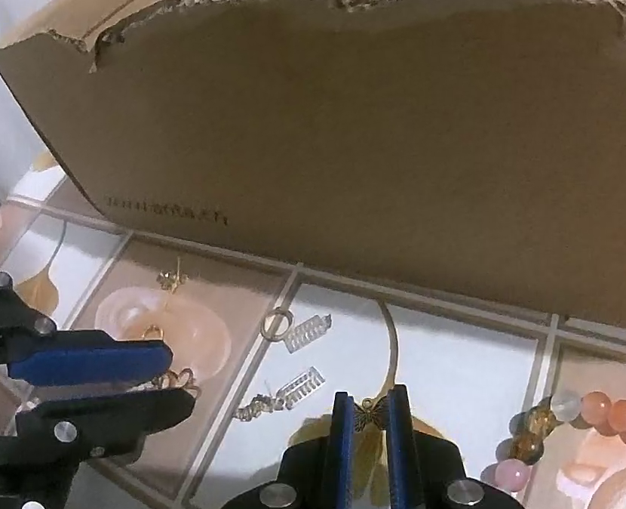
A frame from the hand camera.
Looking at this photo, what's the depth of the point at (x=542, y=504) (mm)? 107
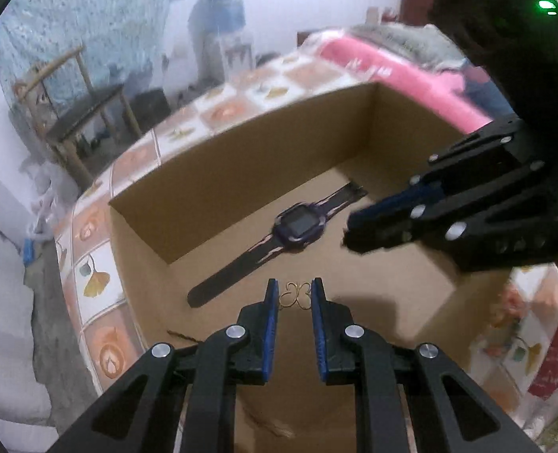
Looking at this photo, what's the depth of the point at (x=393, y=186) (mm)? 278
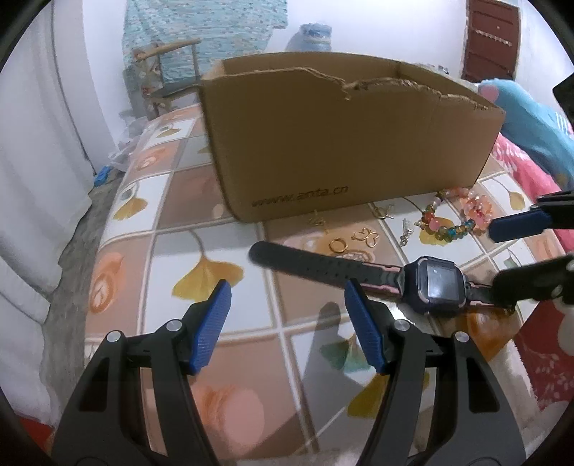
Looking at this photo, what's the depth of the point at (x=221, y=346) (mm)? 115
